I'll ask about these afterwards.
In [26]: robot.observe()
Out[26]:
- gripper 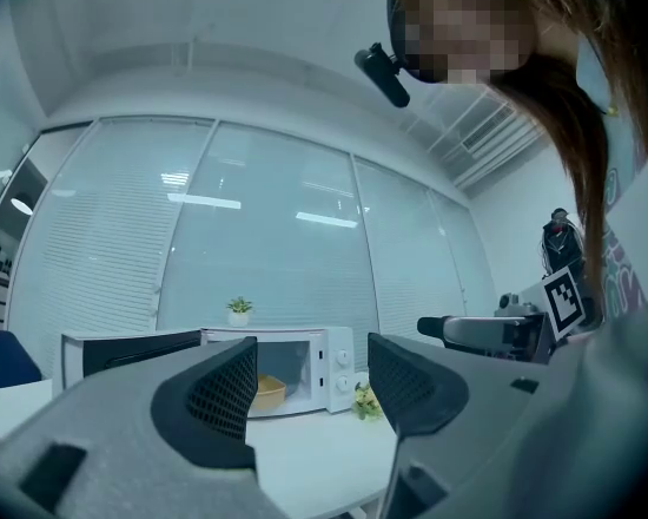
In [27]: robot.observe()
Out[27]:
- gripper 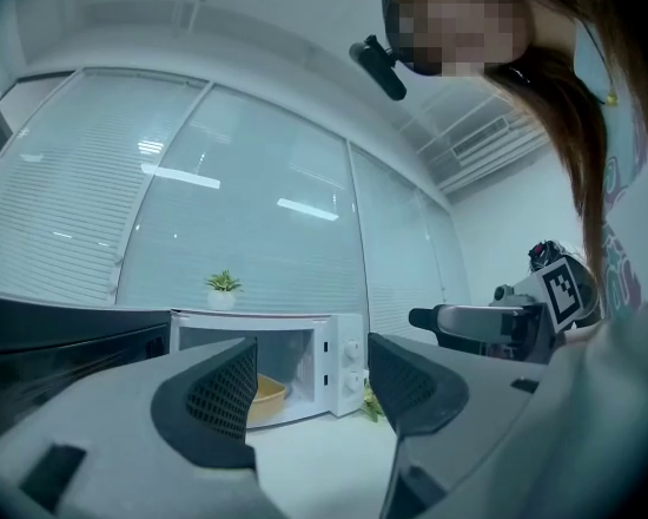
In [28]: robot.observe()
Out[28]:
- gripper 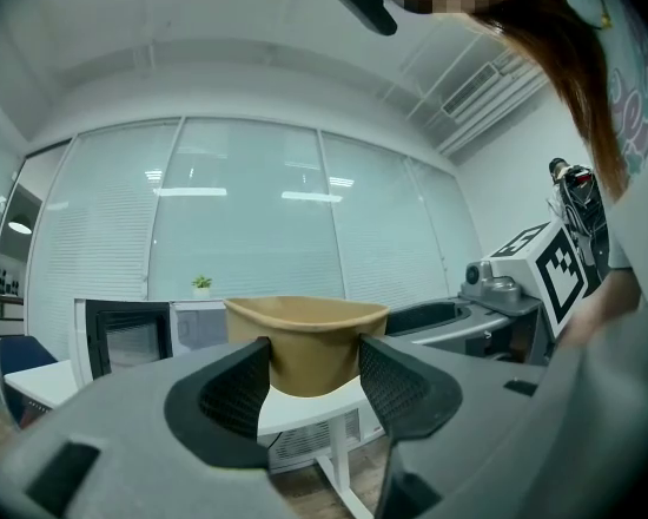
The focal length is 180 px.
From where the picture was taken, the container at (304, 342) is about 3 inches away.
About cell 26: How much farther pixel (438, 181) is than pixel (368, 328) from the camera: 41 inches.
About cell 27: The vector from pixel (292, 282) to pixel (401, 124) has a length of 105 inches.
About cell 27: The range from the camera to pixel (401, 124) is 80 inches.
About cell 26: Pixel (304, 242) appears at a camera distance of 36 inches.
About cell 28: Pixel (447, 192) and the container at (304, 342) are 97 inches apart.
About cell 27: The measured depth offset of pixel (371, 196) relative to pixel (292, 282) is 20 inches.
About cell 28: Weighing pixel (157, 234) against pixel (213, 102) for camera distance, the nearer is pixel (157, 234).
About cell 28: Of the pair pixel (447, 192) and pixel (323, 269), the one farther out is pixel (447, 192).
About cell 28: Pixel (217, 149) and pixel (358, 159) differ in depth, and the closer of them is pixel (217, 149).
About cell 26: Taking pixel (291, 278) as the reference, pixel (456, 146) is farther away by 46 inches.
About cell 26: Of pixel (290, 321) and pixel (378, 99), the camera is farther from pixel (378, 99).
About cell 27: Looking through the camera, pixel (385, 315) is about 39 inches away.
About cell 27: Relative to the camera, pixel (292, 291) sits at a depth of 28 inches.
